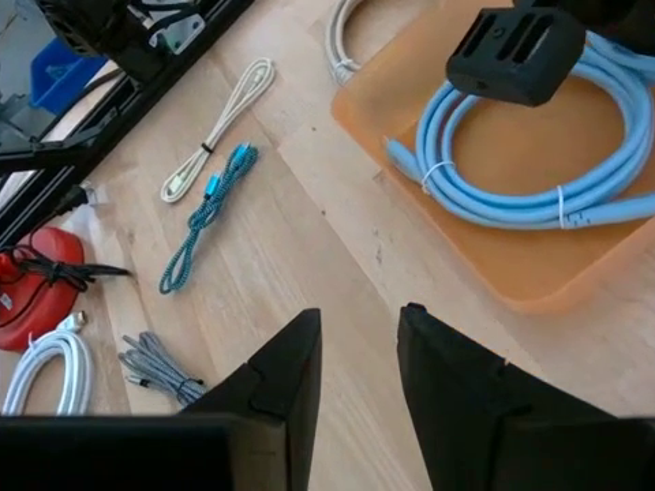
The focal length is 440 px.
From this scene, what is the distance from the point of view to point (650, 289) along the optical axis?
227 millimetres

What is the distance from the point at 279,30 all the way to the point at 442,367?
0.465 m

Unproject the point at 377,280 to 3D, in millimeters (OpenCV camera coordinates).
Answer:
(34, 24, 303)

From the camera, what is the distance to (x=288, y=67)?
1.423ft

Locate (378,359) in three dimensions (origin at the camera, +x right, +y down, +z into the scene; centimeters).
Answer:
(3.2, 7.3, 28.2)

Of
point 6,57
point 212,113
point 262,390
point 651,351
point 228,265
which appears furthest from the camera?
point 6,57

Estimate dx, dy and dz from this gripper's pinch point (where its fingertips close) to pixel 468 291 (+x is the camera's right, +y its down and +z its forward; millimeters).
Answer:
(78, 9, 161)

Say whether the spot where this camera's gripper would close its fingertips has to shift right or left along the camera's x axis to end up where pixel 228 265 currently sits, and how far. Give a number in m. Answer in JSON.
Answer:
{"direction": "left", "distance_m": 0.092}

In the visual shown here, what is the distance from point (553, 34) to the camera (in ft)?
0.604

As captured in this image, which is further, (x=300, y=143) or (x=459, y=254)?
(x=300, y=143)

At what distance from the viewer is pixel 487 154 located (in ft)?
0.969

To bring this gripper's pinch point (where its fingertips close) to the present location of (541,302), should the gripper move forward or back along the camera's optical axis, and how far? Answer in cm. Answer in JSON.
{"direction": "forward", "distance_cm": 14.0}

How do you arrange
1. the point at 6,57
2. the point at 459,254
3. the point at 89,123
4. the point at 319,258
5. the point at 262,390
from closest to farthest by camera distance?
the point at 262,390 < the point at 459,254 < the point at 319,258 < the point at 89,123 < the point at 6,57

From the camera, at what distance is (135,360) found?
373 millimetres

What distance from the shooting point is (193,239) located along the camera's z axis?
15.63 inches

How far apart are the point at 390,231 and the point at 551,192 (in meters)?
0.104

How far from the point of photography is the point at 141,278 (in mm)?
427

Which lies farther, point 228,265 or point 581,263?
point 228,265

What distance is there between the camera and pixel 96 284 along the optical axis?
1.509 ft

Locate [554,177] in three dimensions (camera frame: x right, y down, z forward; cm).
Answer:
(13.7, -4.1, 26.9)

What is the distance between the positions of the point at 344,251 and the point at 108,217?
316 mm

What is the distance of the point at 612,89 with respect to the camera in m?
0.257

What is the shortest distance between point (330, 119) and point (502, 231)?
179 millimetres

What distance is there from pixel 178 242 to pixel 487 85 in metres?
0.312

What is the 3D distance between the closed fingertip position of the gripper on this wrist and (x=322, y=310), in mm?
208

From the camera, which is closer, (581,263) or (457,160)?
(581,263)

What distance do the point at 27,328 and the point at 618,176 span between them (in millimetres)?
534
